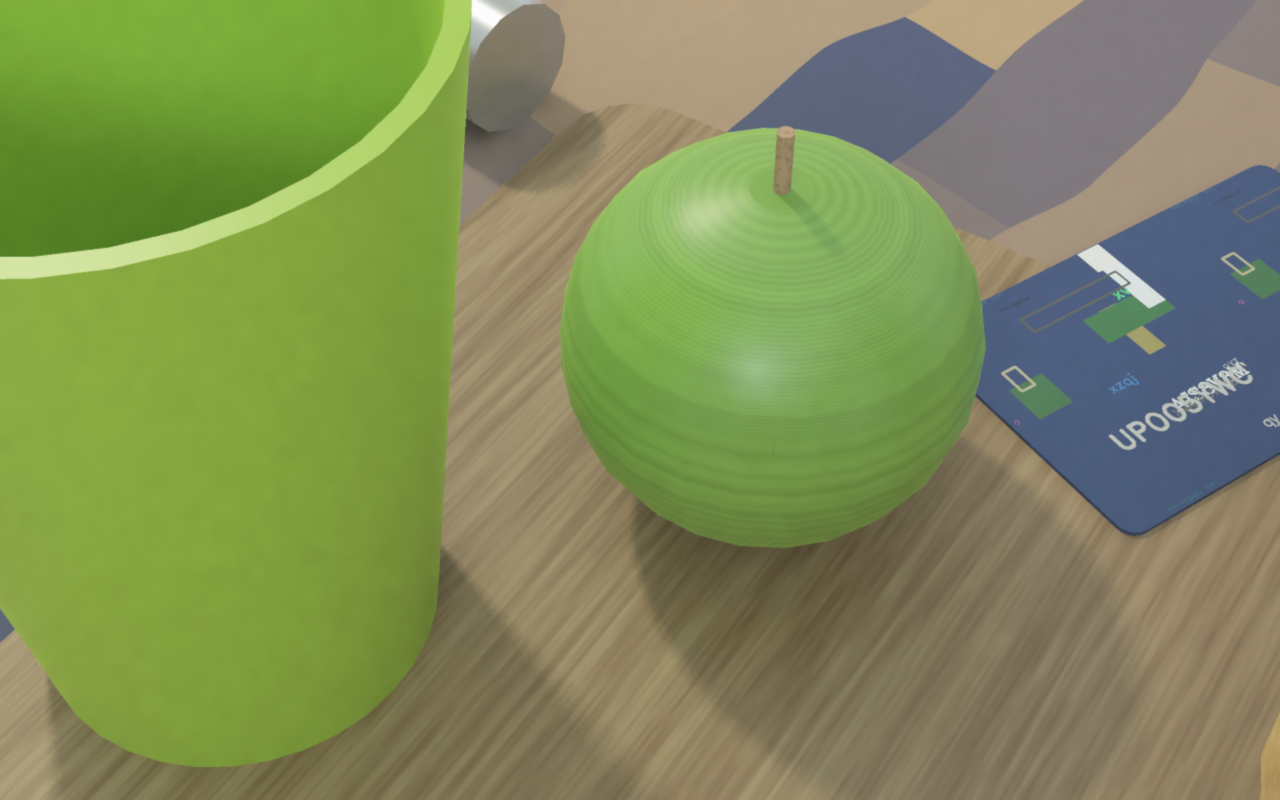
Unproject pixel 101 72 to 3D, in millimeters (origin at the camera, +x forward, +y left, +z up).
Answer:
(243, 73, 45)

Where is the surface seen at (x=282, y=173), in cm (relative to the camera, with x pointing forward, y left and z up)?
(25.5, 5.1, 3.2)

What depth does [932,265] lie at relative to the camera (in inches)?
9.87

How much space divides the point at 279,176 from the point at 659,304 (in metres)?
0.058

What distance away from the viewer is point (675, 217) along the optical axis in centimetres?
25.0

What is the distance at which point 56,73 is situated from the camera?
0.241 m

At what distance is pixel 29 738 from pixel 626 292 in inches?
4.23

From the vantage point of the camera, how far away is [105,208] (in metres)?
0.256

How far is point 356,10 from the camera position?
0.753 ft

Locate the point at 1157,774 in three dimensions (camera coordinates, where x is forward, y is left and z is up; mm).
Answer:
(254, -73, -53)

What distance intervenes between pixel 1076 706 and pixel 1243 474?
5.6 centimetres

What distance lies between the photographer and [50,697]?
263 mm

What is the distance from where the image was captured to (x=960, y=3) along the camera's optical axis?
0.382 m

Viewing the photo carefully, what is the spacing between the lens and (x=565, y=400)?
303 mm

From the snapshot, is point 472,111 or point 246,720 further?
point 472,111

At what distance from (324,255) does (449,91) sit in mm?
23

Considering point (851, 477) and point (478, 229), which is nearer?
point (851, 477)

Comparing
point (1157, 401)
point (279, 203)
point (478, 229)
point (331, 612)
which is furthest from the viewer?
point (478, 229)

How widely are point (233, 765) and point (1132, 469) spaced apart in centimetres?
14.8

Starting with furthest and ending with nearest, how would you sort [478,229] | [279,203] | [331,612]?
[478,229]
[331,612]
[279,203]

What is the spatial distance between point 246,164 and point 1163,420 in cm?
15.4

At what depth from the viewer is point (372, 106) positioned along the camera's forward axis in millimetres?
237
